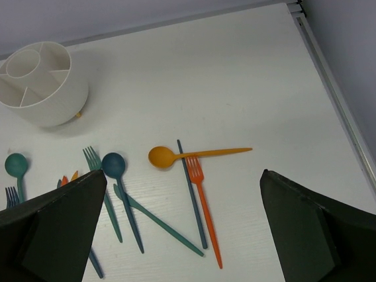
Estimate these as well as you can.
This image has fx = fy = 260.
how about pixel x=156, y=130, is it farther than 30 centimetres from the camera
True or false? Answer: True.
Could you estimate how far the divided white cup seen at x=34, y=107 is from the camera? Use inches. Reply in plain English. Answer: The camera sees the divided white cup seen at x=34, y=107 at a depth of 17 inches.
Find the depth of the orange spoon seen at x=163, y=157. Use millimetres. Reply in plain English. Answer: Looking through the camera, the orange spoon seen at x=163, y=157 is about 447 millimetres away.
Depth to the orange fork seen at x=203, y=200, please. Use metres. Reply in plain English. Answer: The camera is separated from the orange fork seen at x=203, y=200 by 0.41 metres.
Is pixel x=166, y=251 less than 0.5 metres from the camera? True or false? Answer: True.
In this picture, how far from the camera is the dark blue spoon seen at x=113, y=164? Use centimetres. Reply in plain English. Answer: Along the camera's viewing axis, the dark blue spoon seen at x=113, y=164 is 45 centimetres out.
